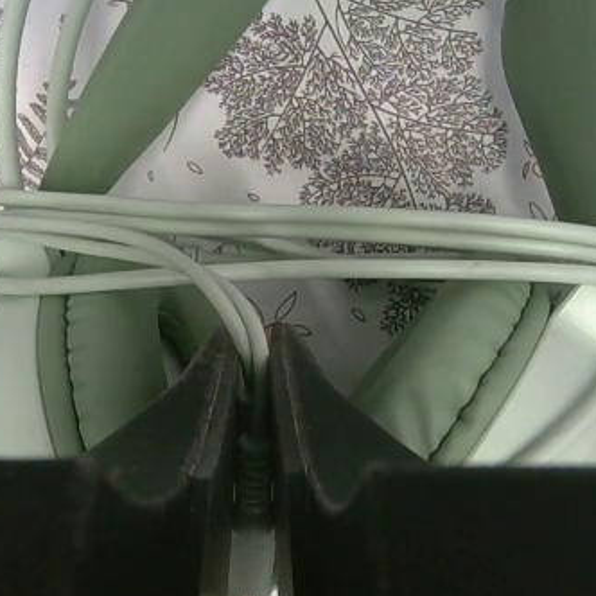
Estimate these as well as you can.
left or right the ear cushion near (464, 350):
right
